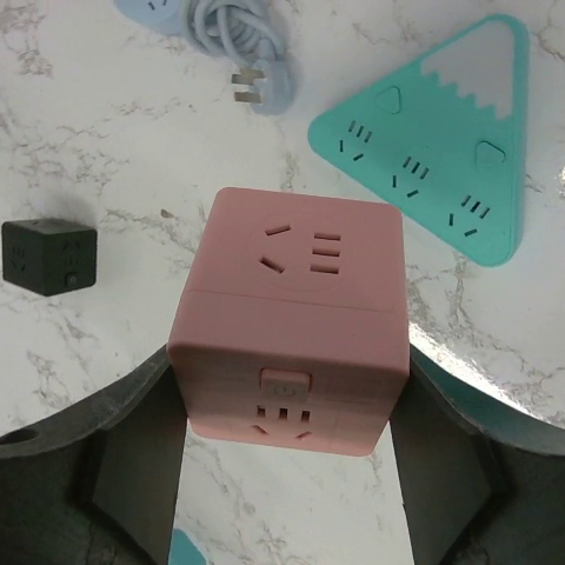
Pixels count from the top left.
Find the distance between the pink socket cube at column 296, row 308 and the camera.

11.4 cm

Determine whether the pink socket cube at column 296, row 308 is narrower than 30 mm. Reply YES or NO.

NO

